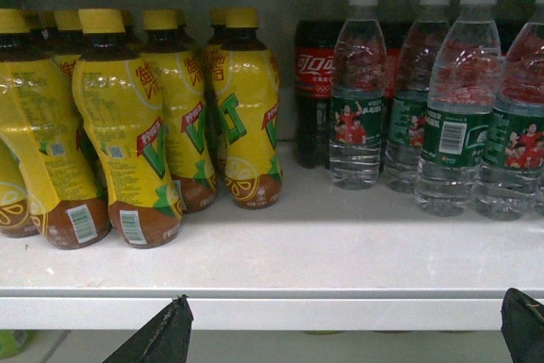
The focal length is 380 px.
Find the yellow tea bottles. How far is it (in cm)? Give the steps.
Position in the image: (132, 125)
Endpoints: (88, 137), (163, 115)
Apparent size = √((163 - 88)² + (137 - 115)²) = 78 px
Actual size ≈ 6.3 cm
Distance from the camera = focal length · actual size / apparent size = 380 · 6.3 / 78 = 30.7 cm
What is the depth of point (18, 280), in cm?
32.8
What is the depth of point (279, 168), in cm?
43.7
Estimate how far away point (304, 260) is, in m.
0.356
